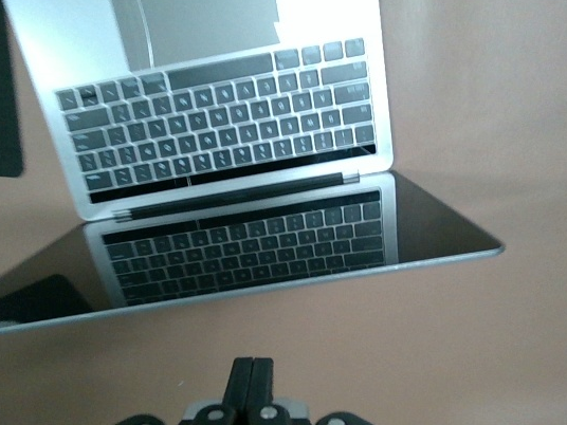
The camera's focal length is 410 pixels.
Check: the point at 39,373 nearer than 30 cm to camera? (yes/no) no
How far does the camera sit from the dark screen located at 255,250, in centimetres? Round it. 28 cm
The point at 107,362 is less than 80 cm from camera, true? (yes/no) yes
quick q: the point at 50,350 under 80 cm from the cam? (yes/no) yes
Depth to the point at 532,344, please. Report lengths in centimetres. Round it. 44 cm
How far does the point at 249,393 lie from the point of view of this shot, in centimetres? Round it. 13 cm
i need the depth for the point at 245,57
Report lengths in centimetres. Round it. 36 cm
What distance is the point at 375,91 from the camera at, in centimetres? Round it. 37 cm
